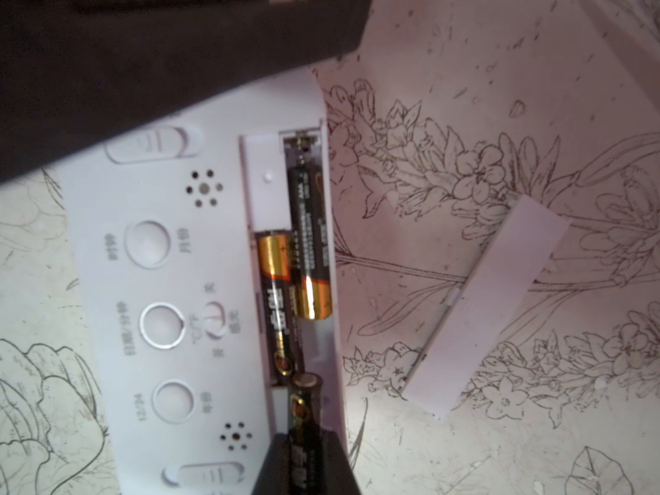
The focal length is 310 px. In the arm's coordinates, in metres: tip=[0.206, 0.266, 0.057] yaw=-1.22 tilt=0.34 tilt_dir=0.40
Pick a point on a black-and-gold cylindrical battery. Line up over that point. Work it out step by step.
Black-and-gold cylindrical battery: at (303, 435)
Spot straight below the gripper: (306, 452)
Offset right in the image ≈ 0.000 m
Offset up in the image ≈ 0.009 m
Image right, in the arm's axes = (cos(yaw), sin(yaw)) = (cos(-1.22), sin(-1.22)) = (0.344, -0.939)
Image up, in the arm's axes = (-sin(yaw), cos(yaw)) = (0.939, 0.344)
Move = offset right * image right + offset up * image up = 0.000 * (0.344, -0.939) + 0.009 * (0.939, 0.344) = (0.008, 0.003) m
New position = tip + move = (0.206, 0.266) + (0.008, 0.003) = (0.214, 0.269) m
Distance to move = sqrt(0.008^2 + 0.003^2) = 0.009 m
Lined up before the move (within 0.02 m)? 0.009 < 0.02, so yes
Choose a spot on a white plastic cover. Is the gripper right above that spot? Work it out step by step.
White plastic cover: at (489, 310)
Spot straight below the gripper: (306, 452)
Offset right in the image ≈ 0.078 m
Offset up in the image ≈ 0.031 m
Image right, in the arm's axes = (cos(yaw), sin(yaw)) = (cos(-1.22), sin(-1.22)) = (0.344, -0.939)
Image up, in the arm's axes = (-sin(yaw), cos(yaw)) = (0.939, 0.344)
Move = offset right * image right + offset up * image up = 0.078 * (0.344, -0.939) + 0.031 * (0.939, 0.344) = (0.056, -0.063) m
New position = tip + move = (0.206, 0.266) + (0.056, -0.063) = (0.262, 0.203) m
Distance to move = sqrt(0.056^2 + (-0.063)^2) = 0.084 m
Lined up (within 0.02 m)? 0.084 >= 0.02, so no
